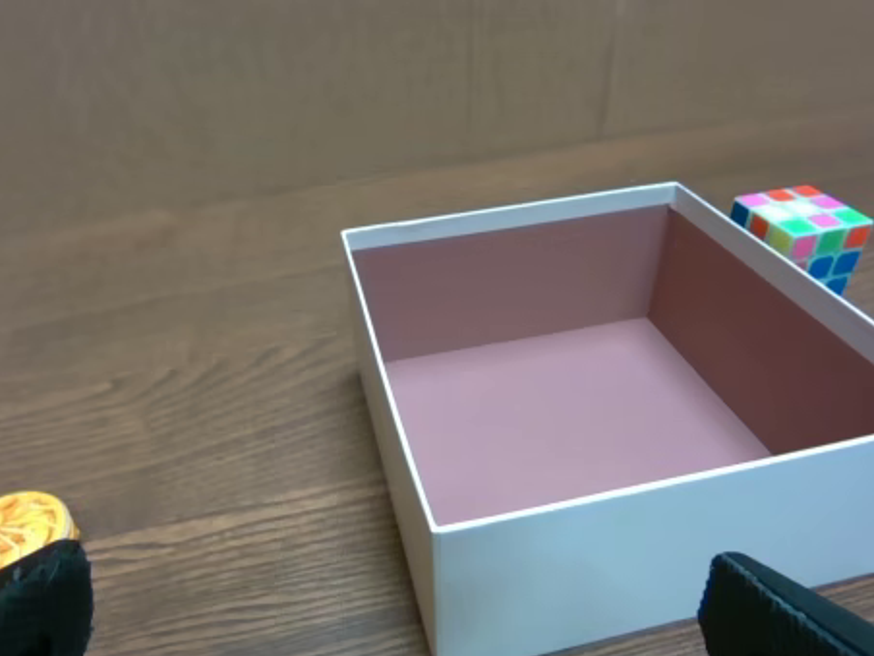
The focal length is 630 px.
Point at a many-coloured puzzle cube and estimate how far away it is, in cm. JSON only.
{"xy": [809, 225], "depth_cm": 37.1}
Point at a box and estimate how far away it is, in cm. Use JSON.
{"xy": [650, 409], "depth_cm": 33.5}
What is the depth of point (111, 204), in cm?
55.2
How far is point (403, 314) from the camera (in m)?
0.352
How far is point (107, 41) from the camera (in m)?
0.477
